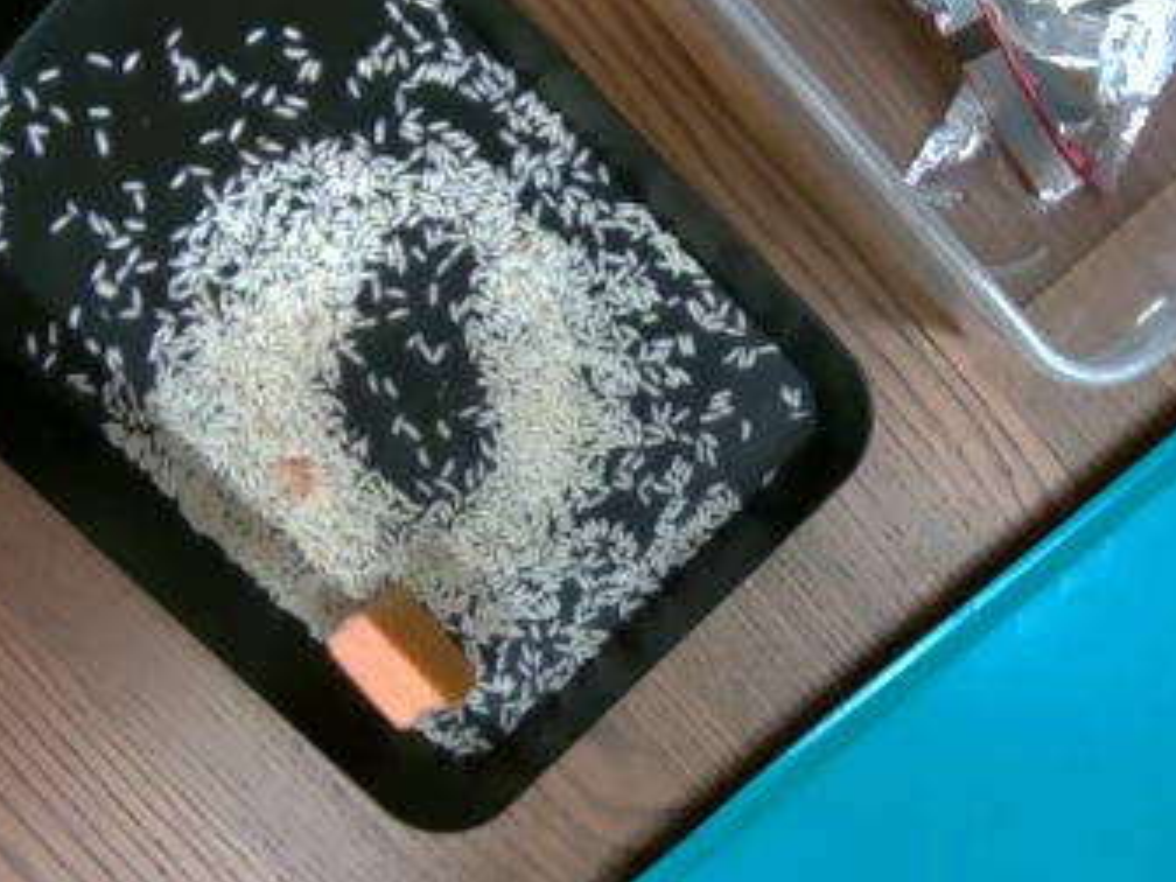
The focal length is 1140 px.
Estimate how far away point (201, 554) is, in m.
0.35
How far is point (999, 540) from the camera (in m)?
0.36
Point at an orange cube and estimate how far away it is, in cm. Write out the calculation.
Position in the image: (393, 649)
Endpoints: (361, 611), (442, 707)
Apparent span = sqrt((442 - 361)**2 + (707 - 611)**2) = 126 px
True span ~ 3.6 cm
Depth = focal length * true span / apparent span = 1140 * 3.6 / 126 = 32.6 cm
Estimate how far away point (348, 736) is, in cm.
35.6
